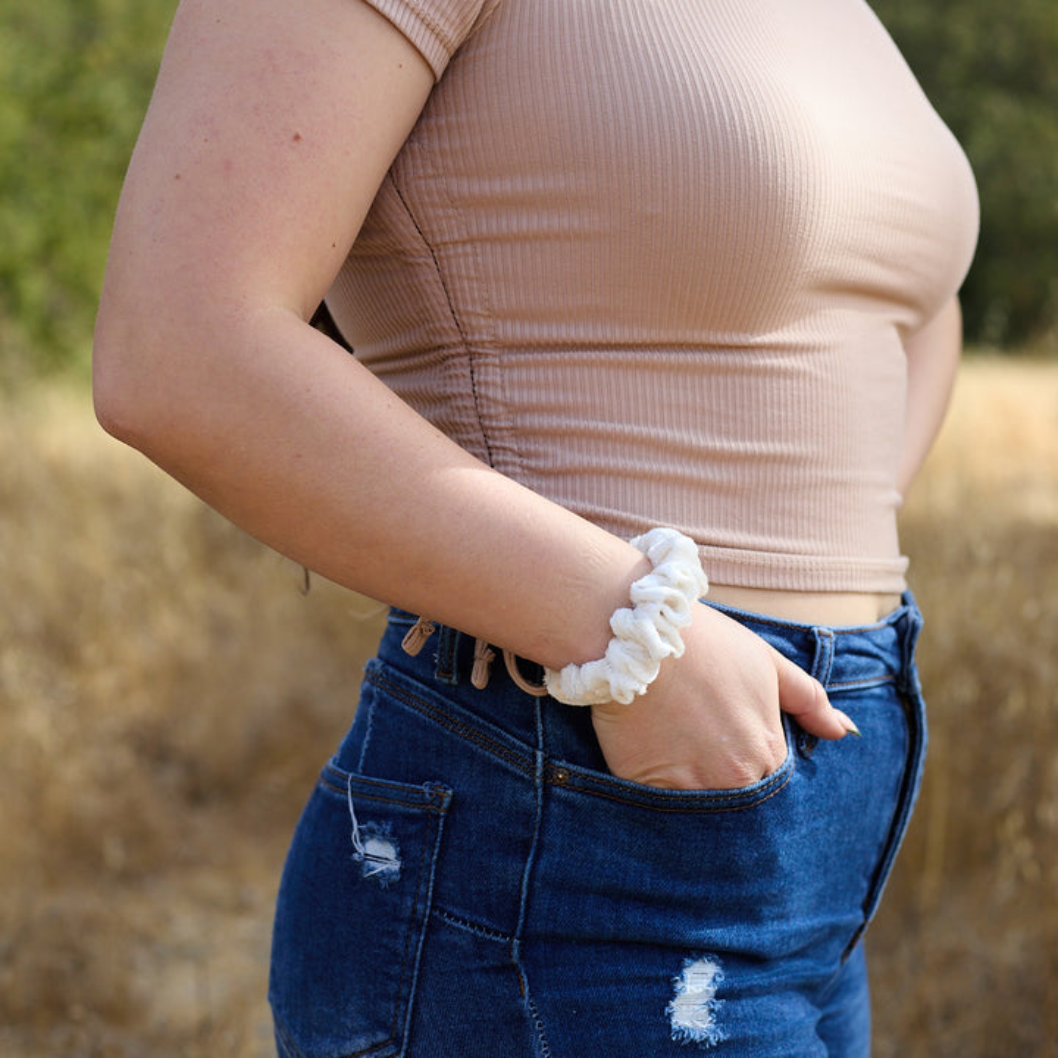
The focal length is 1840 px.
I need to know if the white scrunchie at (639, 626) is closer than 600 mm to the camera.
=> no
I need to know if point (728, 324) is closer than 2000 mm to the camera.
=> yes
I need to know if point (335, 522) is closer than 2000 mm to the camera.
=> yes
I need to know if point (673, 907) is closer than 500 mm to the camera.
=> no
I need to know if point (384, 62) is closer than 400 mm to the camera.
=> no
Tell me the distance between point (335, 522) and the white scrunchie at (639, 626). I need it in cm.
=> 15.0 cm
